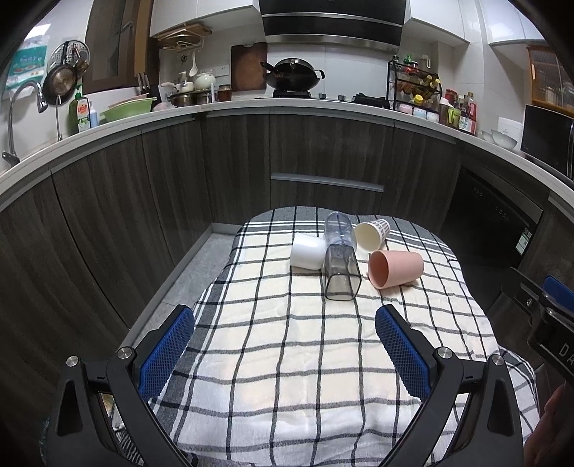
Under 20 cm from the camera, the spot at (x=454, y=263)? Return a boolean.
False
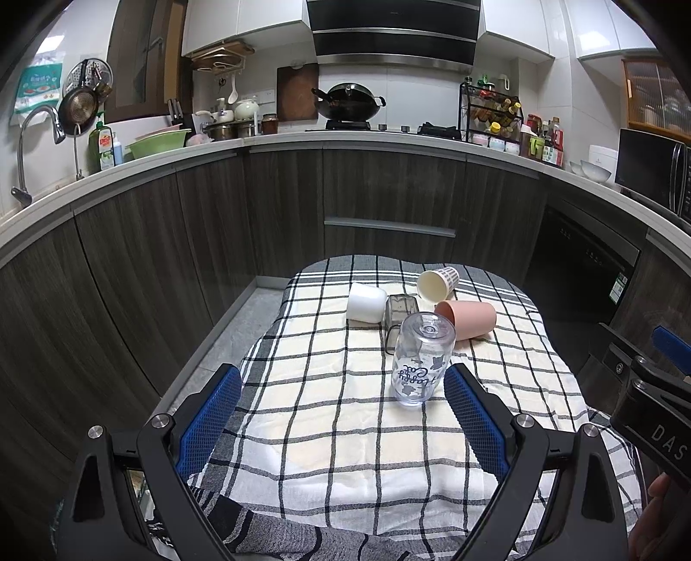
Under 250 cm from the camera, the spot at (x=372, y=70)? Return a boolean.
True
